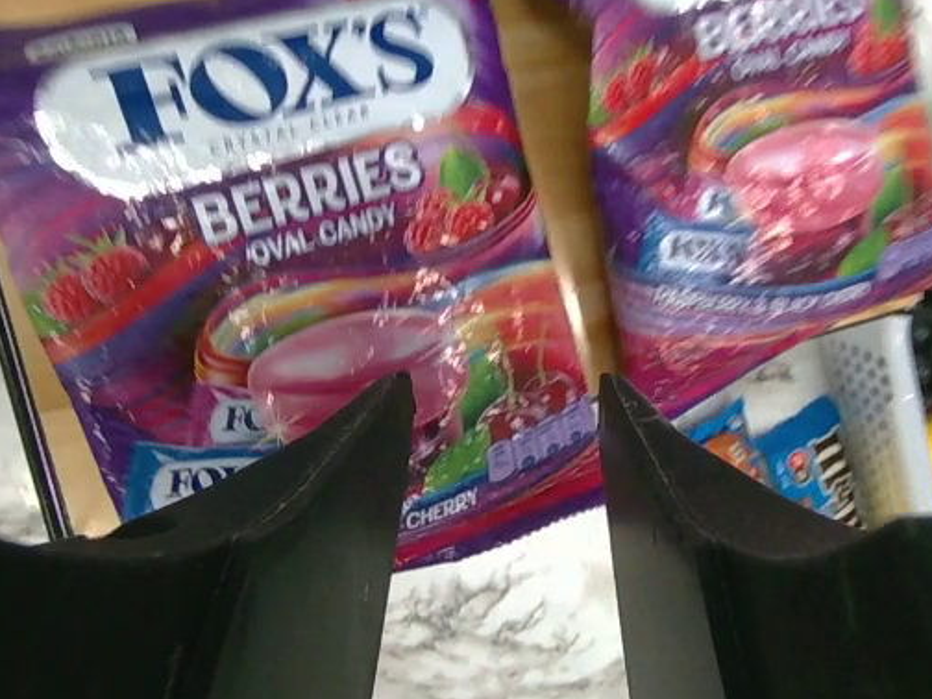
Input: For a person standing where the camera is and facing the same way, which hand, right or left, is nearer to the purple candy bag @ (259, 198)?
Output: left
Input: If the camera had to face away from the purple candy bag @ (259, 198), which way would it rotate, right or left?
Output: right
